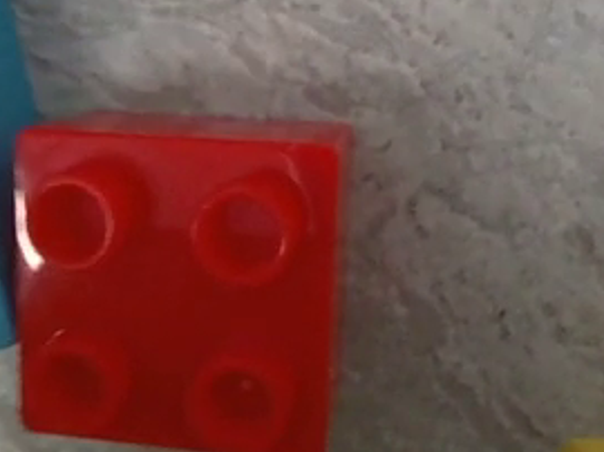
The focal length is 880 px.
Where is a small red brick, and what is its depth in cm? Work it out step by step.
Pixel: (184, 285)
Endpoints: (18, 276), (341, 294)
Size in the image = sqrt((341 - 18)**2 + (294 - 276)**2) = 324 px
Real size ~ 3.2 cm
Distance from the camera = focal length * real size / size in the image = 880 * 3.2 / 324 = 8.7 cm
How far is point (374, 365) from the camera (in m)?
0.102
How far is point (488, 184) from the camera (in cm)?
9.7
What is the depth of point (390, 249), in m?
0.100
